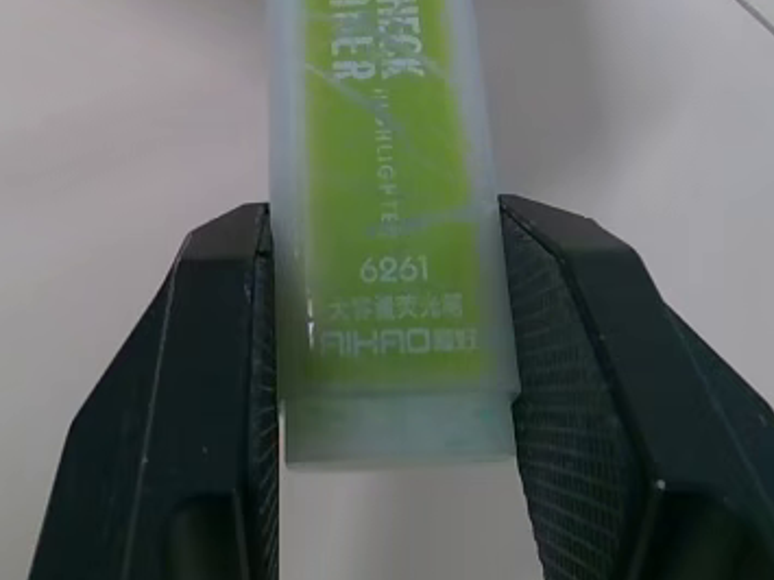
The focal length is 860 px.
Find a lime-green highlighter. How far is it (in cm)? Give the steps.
Location: (382, 73)
Endpoints: (271, 66), (478, 58)
Span in pixels = sqrt((478 - 271)^2 + (66 - 58)^2) = 207 px
Actual span ≈ 2.3 cm
Distance = focal length * actual span / span in pixels = 860 * 2.3 / 207 = 9.6 cm
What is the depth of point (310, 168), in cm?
9.2
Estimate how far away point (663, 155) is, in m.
0.201
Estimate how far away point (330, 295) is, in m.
0.086
